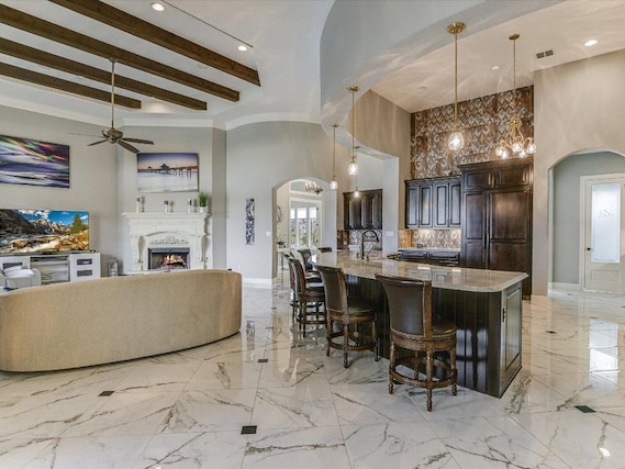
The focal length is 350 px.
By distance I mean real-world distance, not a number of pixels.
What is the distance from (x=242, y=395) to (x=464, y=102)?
7305 millimetres

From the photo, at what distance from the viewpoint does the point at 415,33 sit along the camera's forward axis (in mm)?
2720

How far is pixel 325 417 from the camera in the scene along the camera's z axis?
2.47 m

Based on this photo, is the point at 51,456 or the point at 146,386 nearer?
the point at 51,456

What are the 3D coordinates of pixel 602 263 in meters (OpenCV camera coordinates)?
(5.91, 0.58, 6.94)

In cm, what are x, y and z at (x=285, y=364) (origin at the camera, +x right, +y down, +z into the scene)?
(-27, 129, 350)

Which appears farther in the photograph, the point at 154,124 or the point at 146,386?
the point at 154,124

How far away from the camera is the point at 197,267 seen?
8647mm

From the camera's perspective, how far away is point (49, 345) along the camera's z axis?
3323 millimetres

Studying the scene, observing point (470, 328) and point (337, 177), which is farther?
point (337, 177)

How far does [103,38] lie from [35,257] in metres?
4.92

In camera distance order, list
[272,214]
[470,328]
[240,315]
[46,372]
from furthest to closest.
[272,214], [240,315], [46,372], [470,328]

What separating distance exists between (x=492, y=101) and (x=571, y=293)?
4.22 m

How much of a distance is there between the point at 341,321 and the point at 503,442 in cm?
160

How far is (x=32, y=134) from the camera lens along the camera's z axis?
25.7 ft

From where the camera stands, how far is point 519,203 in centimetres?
625

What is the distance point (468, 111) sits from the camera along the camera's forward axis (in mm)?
7379

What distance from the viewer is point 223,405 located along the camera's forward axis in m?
2.67

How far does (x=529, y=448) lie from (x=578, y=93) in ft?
20.1

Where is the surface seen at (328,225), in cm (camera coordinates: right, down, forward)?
(45, -23, 931)

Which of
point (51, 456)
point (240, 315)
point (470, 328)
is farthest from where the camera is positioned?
point (240, 315)

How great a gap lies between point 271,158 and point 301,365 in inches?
233

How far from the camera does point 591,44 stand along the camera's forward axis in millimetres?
5213
